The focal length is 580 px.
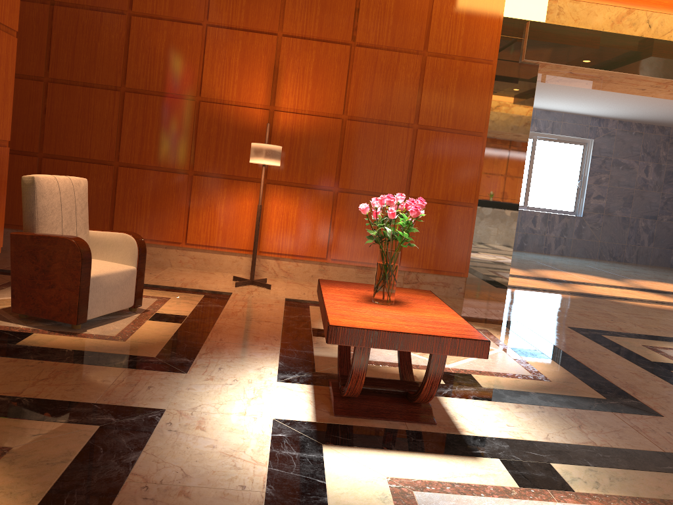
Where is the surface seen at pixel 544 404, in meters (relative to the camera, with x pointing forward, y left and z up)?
(3.41, -1.22, -1.03)

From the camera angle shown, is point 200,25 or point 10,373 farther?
point 200,25

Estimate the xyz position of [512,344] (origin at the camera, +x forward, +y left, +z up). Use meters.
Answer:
(4.79, -1.45, -0.95)

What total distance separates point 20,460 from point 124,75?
4.93m

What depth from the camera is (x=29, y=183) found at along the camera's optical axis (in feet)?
12.8

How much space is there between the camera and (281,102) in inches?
250

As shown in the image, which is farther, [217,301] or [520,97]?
[520,97]

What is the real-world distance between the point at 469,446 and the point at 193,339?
1980mm

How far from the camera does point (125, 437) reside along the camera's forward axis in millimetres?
2413

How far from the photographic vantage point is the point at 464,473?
96.5 inches

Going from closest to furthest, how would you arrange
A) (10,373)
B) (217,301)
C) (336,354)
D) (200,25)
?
1. (10,373)
2. (336,354)
3. (217,301)
4. (200,25)

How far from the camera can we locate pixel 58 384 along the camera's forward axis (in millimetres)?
2878

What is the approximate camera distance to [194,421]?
2638 mm

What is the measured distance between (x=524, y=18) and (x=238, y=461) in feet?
19.2

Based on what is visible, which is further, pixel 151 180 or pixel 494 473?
pixel 151 180

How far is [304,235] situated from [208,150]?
140cm

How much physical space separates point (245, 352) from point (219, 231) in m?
2.90

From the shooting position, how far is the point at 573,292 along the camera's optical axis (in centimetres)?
818

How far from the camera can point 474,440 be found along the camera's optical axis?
2.80m

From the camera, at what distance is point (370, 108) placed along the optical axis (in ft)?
21.1

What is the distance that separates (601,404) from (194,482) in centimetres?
256

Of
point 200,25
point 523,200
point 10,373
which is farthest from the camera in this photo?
point 523,200

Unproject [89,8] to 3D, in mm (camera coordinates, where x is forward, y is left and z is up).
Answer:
(6163, 2612, 2337)
